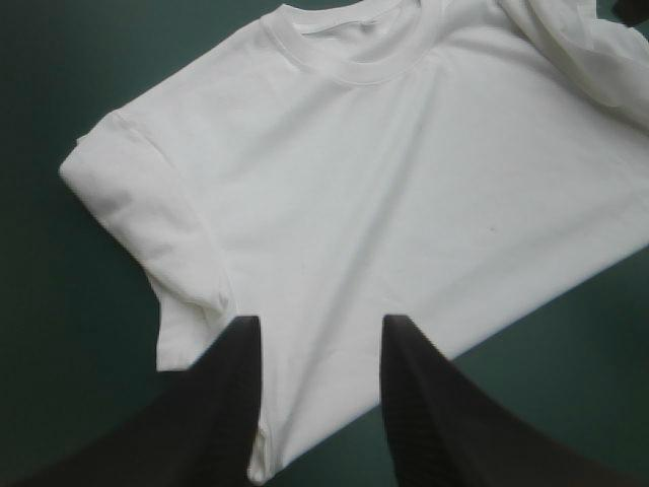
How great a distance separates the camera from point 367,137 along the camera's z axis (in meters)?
0.442

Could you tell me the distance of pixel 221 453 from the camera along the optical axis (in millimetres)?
78

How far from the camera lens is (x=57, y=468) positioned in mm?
62

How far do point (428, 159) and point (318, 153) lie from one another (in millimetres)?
96

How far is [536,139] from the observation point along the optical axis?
1.487ft

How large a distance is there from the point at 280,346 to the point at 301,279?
0.178 ft

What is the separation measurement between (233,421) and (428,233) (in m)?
0.344

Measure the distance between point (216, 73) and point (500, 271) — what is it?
29.9cm

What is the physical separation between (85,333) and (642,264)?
0.443m

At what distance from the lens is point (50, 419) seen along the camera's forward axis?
353 mm

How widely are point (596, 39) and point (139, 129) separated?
1.432 ft

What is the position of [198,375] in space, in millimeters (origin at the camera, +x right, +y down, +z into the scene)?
(-21, 27, 88)

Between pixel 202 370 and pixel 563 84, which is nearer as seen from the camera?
pixel 202 370

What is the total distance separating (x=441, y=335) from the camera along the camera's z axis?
38.7cm

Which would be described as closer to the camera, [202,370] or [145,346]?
[202,370]

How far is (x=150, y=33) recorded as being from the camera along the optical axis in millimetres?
465

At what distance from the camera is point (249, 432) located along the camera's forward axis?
0.104 m

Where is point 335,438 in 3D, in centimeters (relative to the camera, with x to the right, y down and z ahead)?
(1.0, 15.7, 35.9)

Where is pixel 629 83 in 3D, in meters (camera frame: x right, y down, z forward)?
(0.292, -0.128, 0.479)

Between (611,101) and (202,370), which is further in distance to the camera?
(611,101)

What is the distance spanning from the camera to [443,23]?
48.8cm
